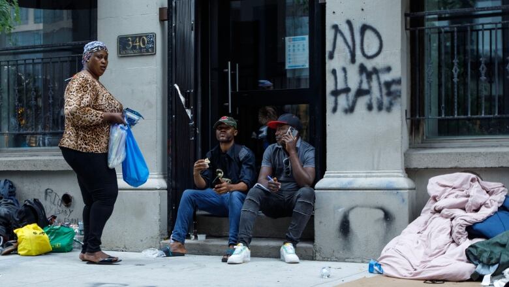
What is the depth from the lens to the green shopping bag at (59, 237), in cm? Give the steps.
Edges: (44, 231), (74, 231)
Physical size across the view ≈ 33.9 cm
Size in the image = 74 - 44 = 30 px
Focal length ≈ 740 px
Distance = focal length × physical size / size in the image = 740 × 33.9 / 30 = 836.2 cm
